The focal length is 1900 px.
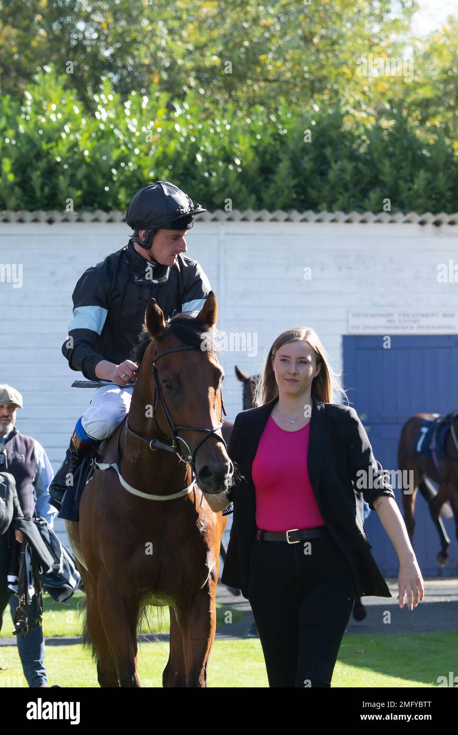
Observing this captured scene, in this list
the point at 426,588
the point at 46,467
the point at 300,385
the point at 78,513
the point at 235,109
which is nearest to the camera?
the point at 300,385

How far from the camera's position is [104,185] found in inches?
992

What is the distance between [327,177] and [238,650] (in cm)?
1081

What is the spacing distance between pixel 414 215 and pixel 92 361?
1639cm

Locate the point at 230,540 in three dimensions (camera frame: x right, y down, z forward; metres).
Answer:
(0.01, 0.79, 8.65)

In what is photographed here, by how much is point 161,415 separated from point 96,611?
2.00m

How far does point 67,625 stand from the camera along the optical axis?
19.8 m

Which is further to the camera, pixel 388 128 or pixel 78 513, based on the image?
pixel 388 128

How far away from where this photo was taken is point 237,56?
46000 mm

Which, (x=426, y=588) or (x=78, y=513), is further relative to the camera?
(x=426, y=588)

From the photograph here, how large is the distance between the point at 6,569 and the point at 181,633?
4047mm

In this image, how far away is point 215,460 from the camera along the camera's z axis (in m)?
7.52

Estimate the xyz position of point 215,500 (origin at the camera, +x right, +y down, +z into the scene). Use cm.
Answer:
(-6, 60, 855)

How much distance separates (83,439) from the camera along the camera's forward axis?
10375 millimetres

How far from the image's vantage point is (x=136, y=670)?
9.05 meters

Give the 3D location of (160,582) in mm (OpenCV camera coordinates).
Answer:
(-326, 1025, 9047)

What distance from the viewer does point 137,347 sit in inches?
361

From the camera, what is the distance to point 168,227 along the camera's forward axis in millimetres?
9836

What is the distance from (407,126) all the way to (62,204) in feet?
17.9

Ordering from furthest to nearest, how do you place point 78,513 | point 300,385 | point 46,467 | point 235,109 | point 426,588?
point 235,109, point 426,588, point 46,467, point 78,513, point 300,385

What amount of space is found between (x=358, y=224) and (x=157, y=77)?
18382mm

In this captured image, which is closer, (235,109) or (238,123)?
(238,123)

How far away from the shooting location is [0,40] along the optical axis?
147 ft
